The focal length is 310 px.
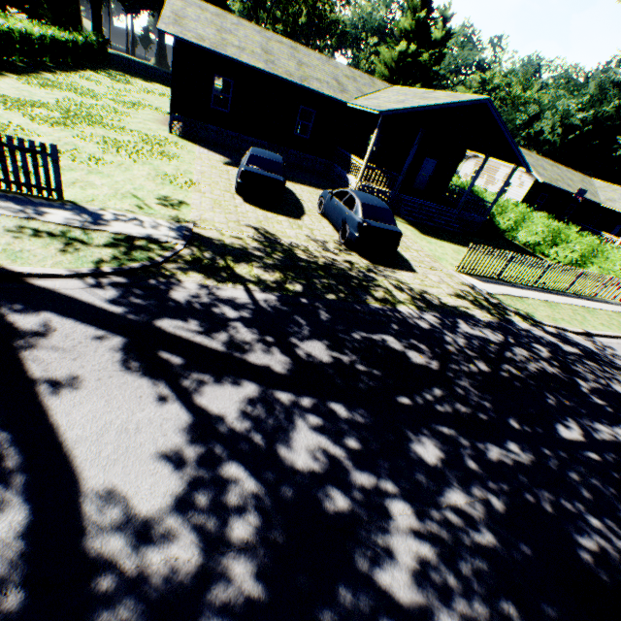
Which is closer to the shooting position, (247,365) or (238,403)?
(238,403)

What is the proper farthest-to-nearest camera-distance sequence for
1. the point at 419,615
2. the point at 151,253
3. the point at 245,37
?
the point at 245,37 → the point at 151,253 → the point at 419,615

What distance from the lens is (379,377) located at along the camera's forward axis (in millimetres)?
5879

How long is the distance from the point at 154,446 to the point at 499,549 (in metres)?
4.43

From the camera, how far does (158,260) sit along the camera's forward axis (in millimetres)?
6703

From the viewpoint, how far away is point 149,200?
942 cm

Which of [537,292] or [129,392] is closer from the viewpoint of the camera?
[129,392]

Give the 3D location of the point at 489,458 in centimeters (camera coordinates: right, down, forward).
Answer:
(293, 242, 508)

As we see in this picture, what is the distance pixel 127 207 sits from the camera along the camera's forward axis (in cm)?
859

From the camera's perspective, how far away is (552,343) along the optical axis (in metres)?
9.73

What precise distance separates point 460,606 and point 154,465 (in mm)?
3608

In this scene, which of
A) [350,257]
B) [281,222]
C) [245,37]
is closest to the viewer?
[350,257]

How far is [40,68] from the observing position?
74.0 feet

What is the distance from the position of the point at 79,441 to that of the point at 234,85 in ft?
65.0

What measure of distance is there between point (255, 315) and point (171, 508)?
366 centimetres

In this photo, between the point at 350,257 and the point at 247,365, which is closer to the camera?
the point at 247,365

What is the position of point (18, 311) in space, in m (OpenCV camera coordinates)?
(-4.35, 0.02, 4.64)

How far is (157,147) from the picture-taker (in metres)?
14.8

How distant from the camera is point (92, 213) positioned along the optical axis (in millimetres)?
7484

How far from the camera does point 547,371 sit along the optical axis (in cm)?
815

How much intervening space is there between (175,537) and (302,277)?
6.08m

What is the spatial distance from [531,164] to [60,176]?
38914mm

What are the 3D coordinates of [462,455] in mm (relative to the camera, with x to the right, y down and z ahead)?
(2422, 2314, 4953)
